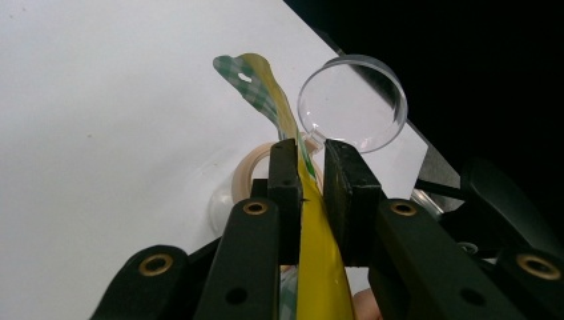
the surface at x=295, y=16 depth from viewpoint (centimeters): 46.1
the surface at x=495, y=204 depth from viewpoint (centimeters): 39.8
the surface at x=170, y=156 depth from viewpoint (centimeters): 28.7
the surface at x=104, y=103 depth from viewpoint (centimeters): 27.6
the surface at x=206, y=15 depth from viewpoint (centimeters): 37.5
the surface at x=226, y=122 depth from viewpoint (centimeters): 33.2
